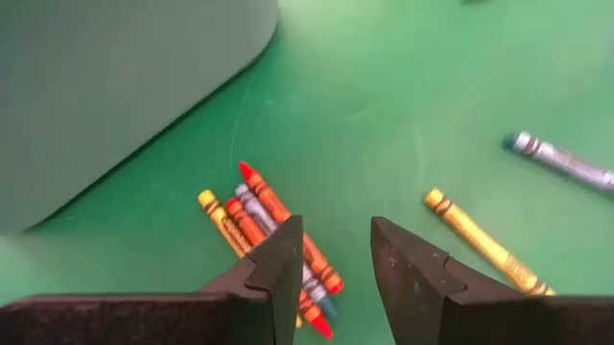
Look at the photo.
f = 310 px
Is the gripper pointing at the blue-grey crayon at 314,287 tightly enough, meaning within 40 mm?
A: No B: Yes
A

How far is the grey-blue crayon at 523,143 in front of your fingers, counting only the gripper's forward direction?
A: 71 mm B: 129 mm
A

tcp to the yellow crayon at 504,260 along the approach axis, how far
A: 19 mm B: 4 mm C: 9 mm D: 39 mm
D

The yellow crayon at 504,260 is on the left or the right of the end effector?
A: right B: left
A

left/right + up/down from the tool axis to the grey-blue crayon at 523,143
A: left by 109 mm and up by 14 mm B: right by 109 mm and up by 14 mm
B

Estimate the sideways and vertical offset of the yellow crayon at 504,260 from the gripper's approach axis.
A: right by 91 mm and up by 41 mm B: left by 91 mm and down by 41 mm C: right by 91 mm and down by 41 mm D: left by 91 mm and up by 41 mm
C

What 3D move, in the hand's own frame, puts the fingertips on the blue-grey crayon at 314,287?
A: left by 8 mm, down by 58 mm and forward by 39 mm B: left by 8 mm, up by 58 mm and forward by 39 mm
A

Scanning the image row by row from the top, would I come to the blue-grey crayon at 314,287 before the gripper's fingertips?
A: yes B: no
B

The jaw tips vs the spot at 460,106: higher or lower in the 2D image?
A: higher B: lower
B

